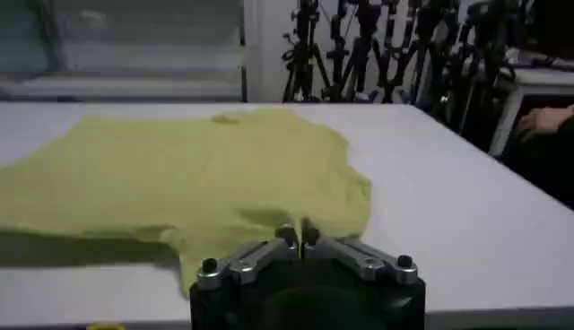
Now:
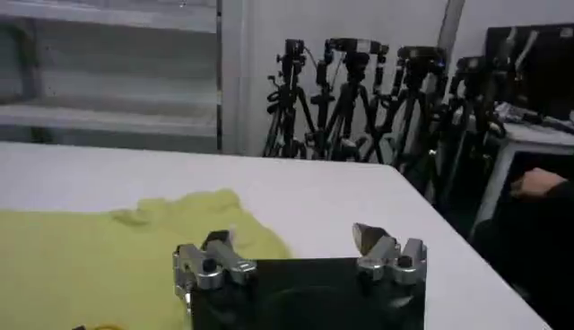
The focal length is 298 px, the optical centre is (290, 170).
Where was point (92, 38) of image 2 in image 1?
[108, 7]
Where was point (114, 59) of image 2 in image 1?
[131, 27]
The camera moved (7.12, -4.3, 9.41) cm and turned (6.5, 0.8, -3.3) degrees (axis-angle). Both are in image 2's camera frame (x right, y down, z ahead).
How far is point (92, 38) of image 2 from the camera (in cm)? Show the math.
Match in image 1: (108, 7)
Lens distortion: small
Corrected for the turn = (108, 7) rotated by (-6.5, -0.8, 3.3) degrees = (121, 38)
Disparity in x = 121 − 92 = 29 px
Pixels from centre = 121 − 290 = -169 px
Depth = (focal length × move right − pixels from centre × move ahead) / disparity = (298 × 7.12 − (-169) × 9.41) / 29 = (2121.76 − (-1590.29)) / 29 = 3712.05 / 29 = 128.0 cm
